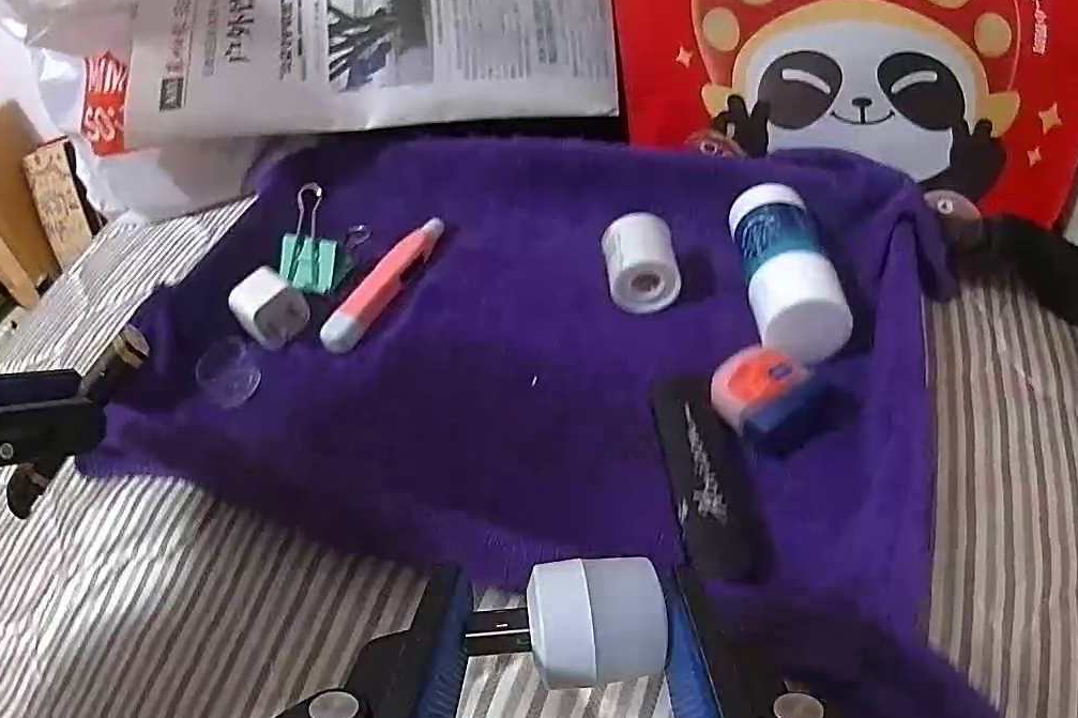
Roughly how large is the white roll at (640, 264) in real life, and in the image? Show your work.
Real size ≈ 4.1 cm
Edges: (628, 216), (652, 311)
Size in the image = √((652 − 628)² + (311 − 216)²) = 98 px
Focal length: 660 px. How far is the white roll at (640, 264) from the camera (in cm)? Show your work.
Depth = focal length × real size ÷ size in the image = 660 × 4.1 ÷ 98 = 27.6 cm
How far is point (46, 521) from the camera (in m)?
0.256
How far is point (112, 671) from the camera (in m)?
0.203
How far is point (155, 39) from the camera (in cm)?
26.4
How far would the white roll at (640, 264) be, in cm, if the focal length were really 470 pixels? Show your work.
Depth = focal length × real size ÷ size in the image = 470 × 4.1 ÷ 98 = 19.7 cm
